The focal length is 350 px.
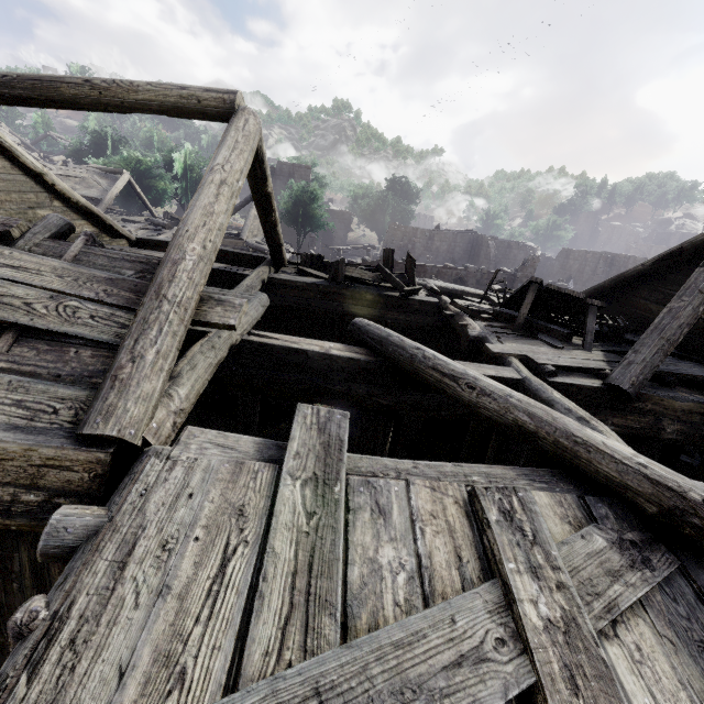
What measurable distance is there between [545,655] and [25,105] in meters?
9.01

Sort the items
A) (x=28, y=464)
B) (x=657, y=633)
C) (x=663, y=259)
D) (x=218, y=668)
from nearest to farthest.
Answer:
(x=218, y=668), (x=657, y=633), (x=28, y=464), (x=663, y=259)

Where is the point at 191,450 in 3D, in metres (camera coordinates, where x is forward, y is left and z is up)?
(2.77, 1.26, -0.77)

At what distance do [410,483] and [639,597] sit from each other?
1617 millimetres

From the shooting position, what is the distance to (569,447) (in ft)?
10.6

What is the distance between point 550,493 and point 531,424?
705 mm

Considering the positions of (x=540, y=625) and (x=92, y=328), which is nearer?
(x=540, y=625)

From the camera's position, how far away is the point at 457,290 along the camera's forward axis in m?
11.0

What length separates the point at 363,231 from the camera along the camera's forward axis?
79438 mm

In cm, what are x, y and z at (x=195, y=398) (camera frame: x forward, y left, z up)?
(368, 164, -49)

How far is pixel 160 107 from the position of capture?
5320mm

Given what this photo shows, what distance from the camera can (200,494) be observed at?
2.47m

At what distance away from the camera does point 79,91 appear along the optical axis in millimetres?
5289

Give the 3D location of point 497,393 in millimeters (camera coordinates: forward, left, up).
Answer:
(3838, -1589, -450)

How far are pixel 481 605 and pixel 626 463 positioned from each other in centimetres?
184

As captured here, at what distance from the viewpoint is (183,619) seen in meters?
1.86

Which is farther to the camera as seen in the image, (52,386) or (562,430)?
(562,430)

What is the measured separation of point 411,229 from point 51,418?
138ft

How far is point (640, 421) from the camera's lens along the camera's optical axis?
566 cm

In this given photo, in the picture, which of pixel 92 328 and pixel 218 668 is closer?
pixel 218 668

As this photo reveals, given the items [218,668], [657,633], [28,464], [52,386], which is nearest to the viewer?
[218,668]

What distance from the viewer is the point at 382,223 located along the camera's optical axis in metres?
54.7

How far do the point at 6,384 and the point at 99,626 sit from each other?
2207 millimetres
